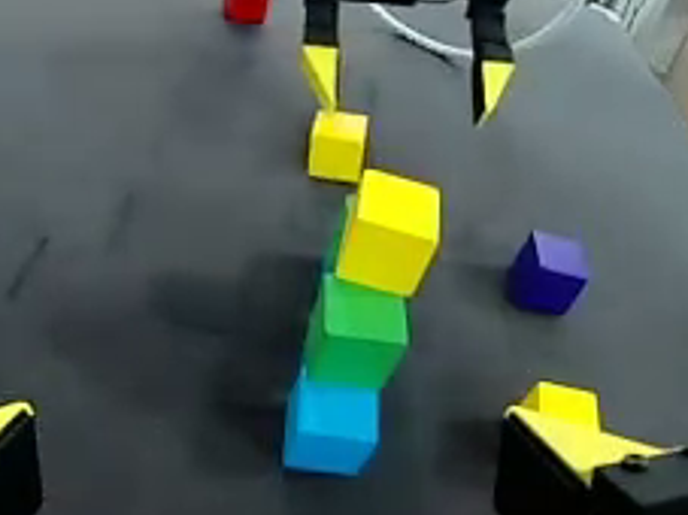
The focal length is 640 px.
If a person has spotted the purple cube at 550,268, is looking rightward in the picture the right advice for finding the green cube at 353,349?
No.
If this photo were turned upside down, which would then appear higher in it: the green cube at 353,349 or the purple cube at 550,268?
The green cube.
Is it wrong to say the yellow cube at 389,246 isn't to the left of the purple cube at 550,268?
Yes.
